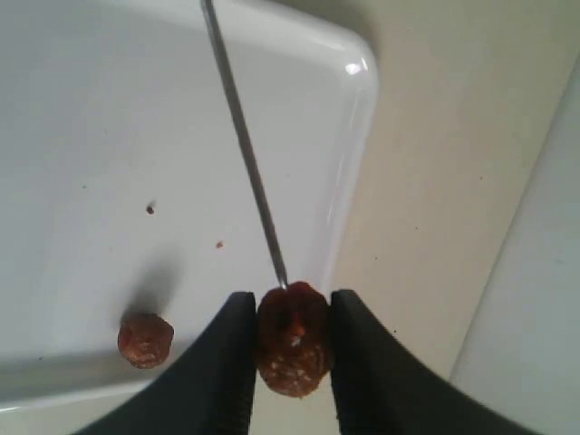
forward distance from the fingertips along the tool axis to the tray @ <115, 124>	0.09 metres
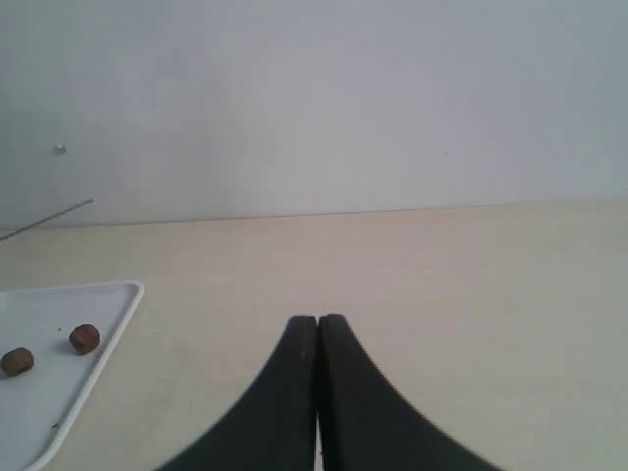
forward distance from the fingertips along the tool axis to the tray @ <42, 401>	0.22 metres
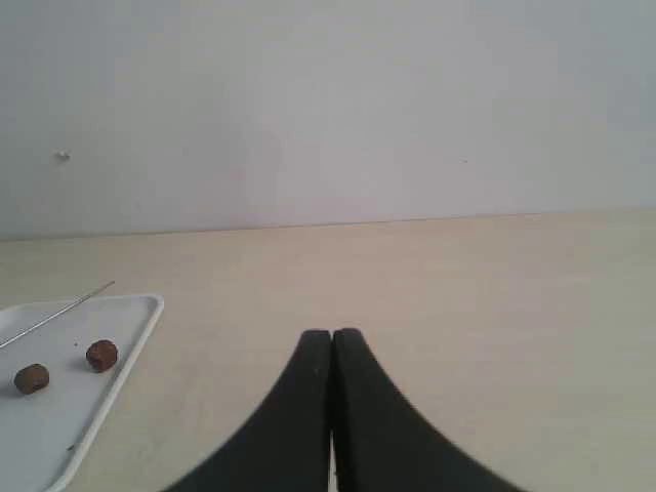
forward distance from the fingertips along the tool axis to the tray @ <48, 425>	0.22 metres
